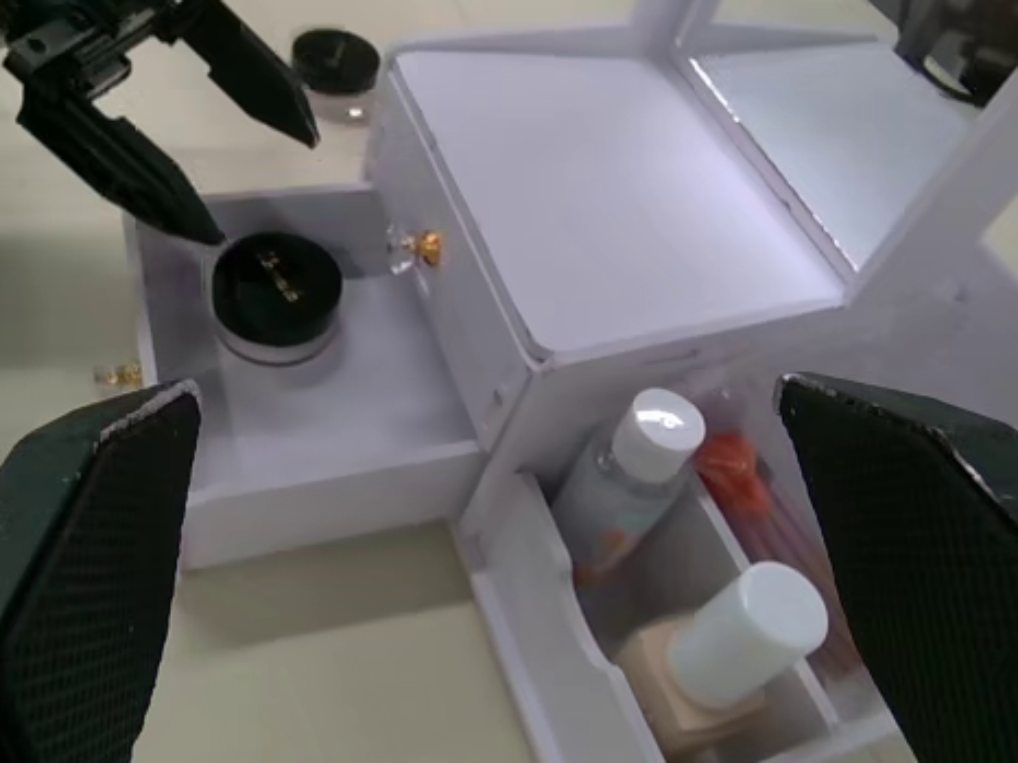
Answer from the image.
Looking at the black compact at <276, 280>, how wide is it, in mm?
52 mm
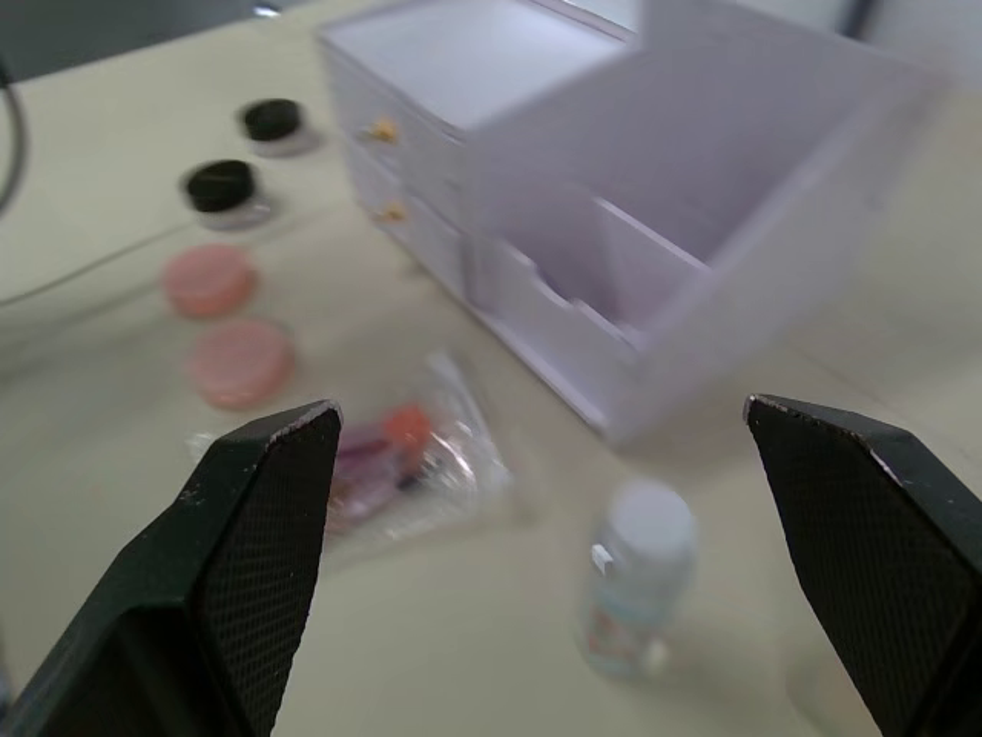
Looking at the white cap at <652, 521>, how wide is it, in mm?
24 mm
